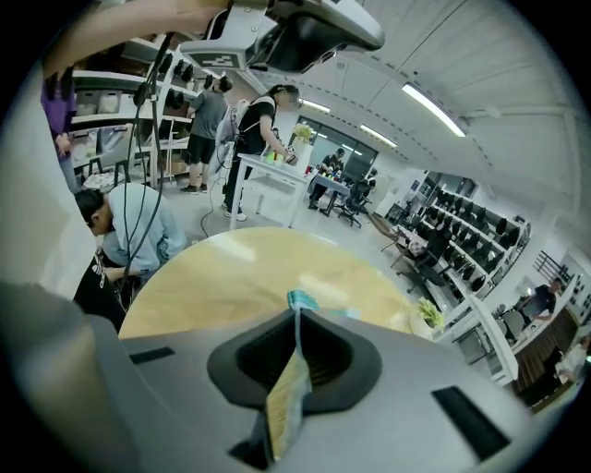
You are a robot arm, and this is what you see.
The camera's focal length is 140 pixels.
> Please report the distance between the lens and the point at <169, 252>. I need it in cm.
approx. 68.2 cm
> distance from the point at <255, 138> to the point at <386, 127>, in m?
approx. 3.984 m
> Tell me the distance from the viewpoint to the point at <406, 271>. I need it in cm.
approx. 235.7 cm
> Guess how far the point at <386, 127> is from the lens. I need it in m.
approx. 2.862 m
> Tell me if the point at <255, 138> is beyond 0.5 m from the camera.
yes
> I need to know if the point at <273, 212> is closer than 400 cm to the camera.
yes
